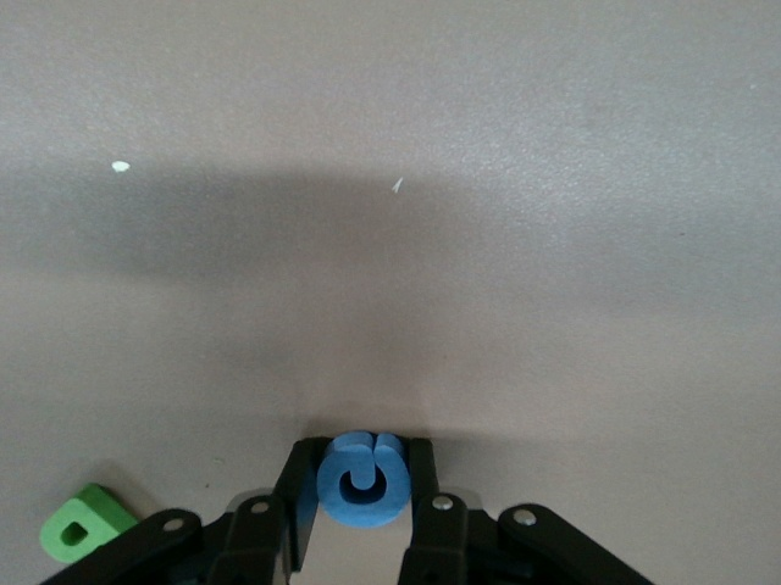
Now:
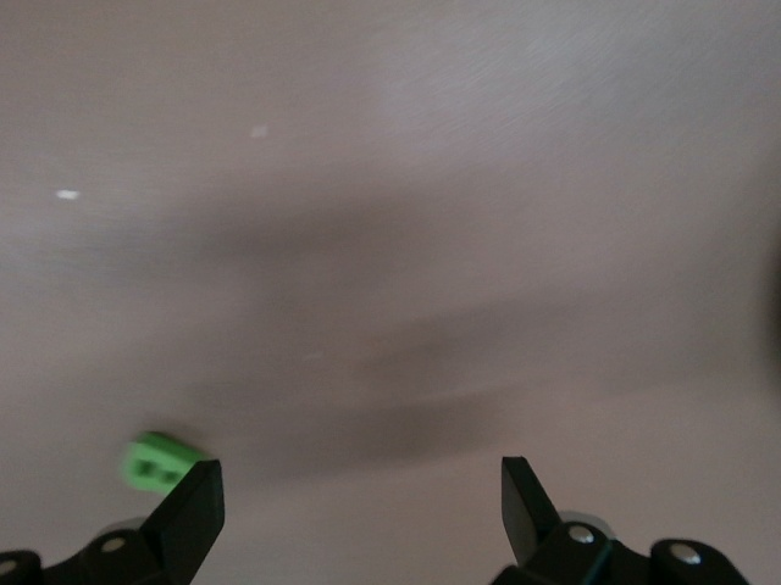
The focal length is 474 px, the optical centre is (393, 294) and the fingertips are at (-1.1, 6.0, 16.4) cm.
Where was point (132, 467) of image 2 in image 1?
[63, 531]
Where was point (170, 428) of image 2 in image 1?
[116, 483]
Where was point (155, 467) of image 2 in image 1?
[87, 534]
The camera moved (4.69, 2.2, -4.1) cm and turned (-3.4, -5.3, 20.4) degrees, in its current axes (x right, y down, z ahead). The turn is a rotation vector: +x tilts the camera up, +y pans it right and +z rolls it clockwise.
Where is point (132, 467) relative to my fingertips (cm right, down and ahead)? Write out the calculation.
In image 1: (63, 531)
Lens distortion: small
Corrected for the turn = (63, 531) rotated by (3.4, 5.3, -20.4) degrees = (221, 571)
Parallax in y = 571 - 467 = 104 px
Pixels from centre = 571 - 294 = 277 px
Depth = (focal length * move down - pixels from centre * move ahead) / parallax = (474 * 2.2 - 277 * (-4.1)) / 104 = (1042.8 - (-1135.7)) / 104 = 2178.5 / 104 = 20.9 cm
Right of the camera ~ -11.6 cm
Down from the camera ~ 7.8 cm
From the fingertips = (right, down, depth) - fingertips = (-11.6, 7.8, 20.9) - (-1.1, 6.0, 16.4) = (-10.5, 1.8, 4.5) cm
Would the fingertips close on that exact spot? no
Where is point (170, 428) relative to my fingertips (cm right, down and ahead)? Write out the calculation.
In image 1: (116, 483)
Lens distortion: small
Corrected for the turn = (116, 483) rotated by (3.4, 5.3, -20.4) degrees = (249, 516)
Parallax in y = 516 - 428 = 88 px
Pixels from centre = 516 - 294 = 222 px
Depth = (focal length * move down - pixels from centre * move ahead) / parallax = (474 * 2.2 - 222 * (-4.1)) / 88 = (1042.8 - (-910.2)) / 88 = 1953 / 88 = 22.2 cm
Right of the camera ~ -10.6 cm
Down from the camera ~ 6.3 cm
From the fingertips = (right, down, depth) - fingertips = (-10.6, 6.3, 22.2) - (-1.1, 6.0, 16.4) = (-9.5, 0.3, 5.8) cm
Would the fingertips close on that exact spot? no
